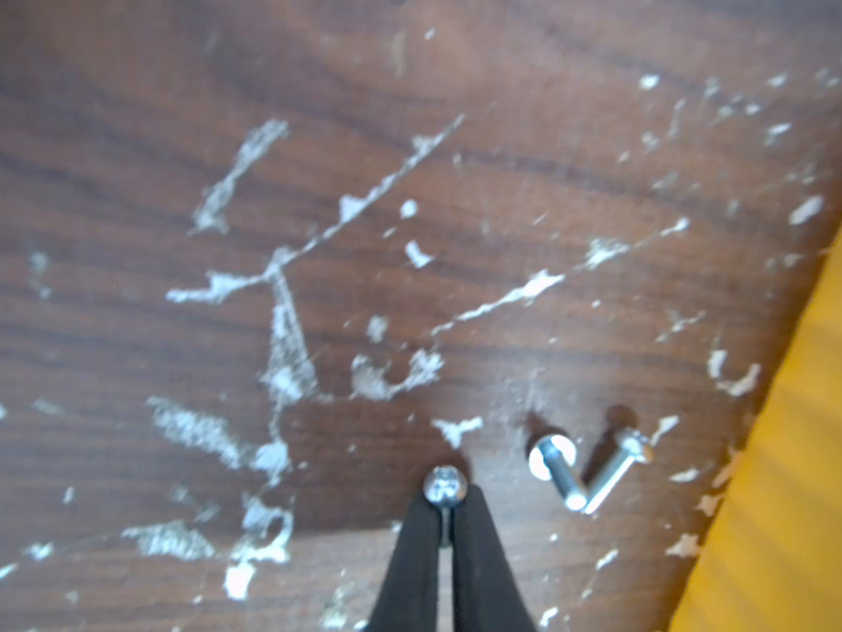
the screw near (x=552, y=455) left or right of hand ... right
